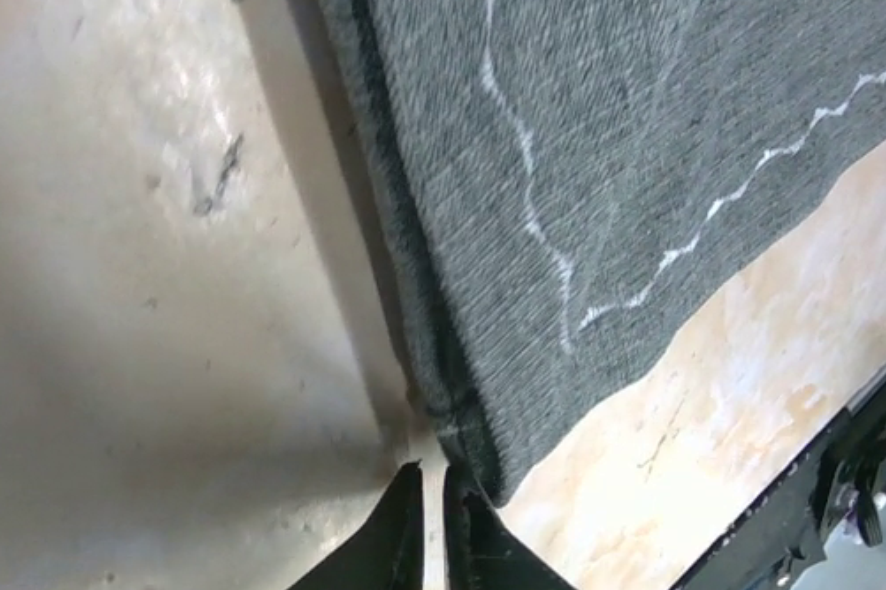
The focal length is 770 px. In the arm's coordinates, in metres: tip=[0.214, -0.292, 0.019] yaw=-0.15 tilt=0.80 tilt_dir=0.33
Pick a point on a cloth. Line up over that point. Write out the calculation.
Cloth: at (623, 112)
Going straight down, the gripper lands at: (410, 469)
Offset right in the image ≈ 0.045 m
Offset up in the image ≈ 0.065 m
Image right, in the arm's axes = (cos(yaw), sin(yaw)) = (cos(-0.15), sin(-0.15)) = (0.989, -0.149)
Image up, in the arm's axes = (-sin(yaw), cos(yaw)) = (0.149, 0.989)
Move = offset right × image right + offset up × image up = 0.045 × (0.989, -0.149) + 0.065 × (0.149, 0.989) = (0.054, 0.058) m
New position = tip + move = (0.214, -0.292) + (0.054, 0.058) = (0.268, -0.234) m
Distance to move = √(0.054² + 0.058²) = 0.079 m
Lined up before the move (within 0.02 m)? 0.079 ≥ 0.02, so no
